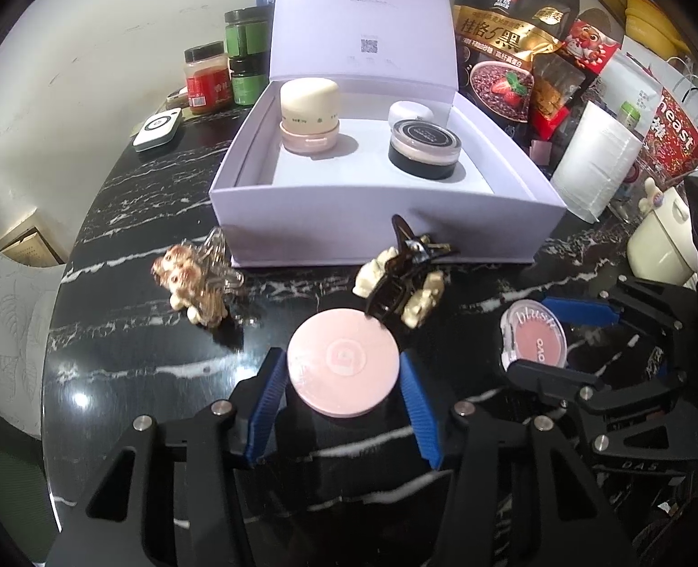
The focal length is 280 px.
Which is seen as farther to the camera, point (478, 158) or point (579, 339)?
point (478, 158)

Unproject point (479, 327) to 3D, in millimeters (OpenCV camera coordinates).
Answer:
(80, 27, 155)

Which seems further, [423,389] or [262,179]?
[262,179]

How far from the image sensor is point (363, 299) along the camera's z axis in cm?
16.1

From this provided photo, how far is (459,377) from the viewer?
137 millimetres

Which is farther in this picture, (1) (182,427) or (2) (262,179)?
(2) (262,179)

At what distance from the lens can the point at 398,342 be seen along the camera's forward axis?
14.8cm

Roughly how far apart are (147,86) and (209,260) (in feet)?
1.638

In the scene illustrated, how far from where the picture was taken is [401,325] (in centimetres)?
15.2

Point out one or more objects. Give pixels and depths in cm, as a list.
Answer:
- brown clip (401, 280): 12.2 cm
- box (380, 225): 14.9 cm
- pink compact (344, 361): 11.5 cm

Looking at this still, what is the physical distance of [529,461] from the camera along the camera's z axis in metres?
0.052

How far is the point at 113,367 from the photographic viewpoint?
12.0cm

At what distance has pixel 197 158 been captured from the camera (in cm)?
24.3

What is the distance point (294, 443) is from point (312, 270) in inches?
3.99

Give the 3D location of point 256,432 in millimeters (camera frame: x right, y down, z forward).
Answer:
(-27, 43, 70)

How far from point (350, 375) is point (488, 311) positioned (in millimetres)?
104

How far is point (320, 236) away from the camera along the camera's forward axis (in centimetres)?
15.2

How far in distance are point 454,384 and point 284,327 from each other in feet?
0.320
